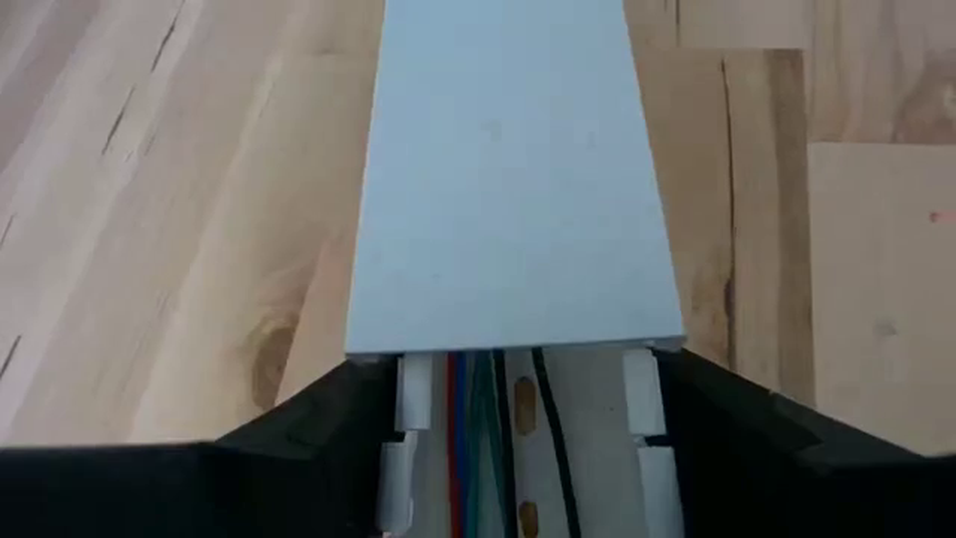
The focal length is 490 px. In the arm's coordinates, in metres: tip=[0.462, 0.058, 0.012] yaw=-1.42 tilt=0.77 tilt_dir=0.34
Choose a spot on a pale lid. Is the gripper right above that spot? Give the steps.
Pale lid: at (508, 180)
Spot straight below the gripper: (526, 357)
Offset right in the picture ≈ 0.001 m
Offset up in the picture ≈ 0.026 m
Picture right, in the arm's axes = (cos(yaw), sin(yaw)) = (cos(-1.42), sin(-1.42)) = (0.150, -0.989)
Picture up, in the arm's axes = (-sin(yaw), cos(yaw)) = (0.989, 0.150)
Move = offset right × picture right + offset up × picture up = 0.001 × (0.150, -0.989) + 0.026 × (0.989, 0.150) = (0.026, 0.003) m
Goal = tip + move = (0.462, 0.058) + (0.026, 0.003) = (0.488, 0.061) m
Length of the move = √(0.026² + 0.003²) = 0.026 m
Lined up (within 0.02 m)? 0.026 ≥ 0.02, so no
